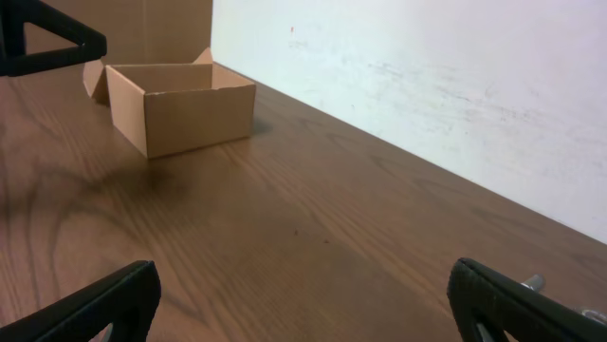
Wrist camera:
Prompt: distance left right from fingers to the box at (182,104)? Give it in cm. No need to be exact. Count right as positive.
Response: -17

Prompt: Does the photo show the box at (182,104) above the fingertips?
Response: yes

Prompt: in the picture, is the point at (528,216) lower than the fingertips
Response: no

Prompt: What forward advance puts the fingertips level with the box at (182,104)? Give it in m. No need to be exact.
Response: 0.37

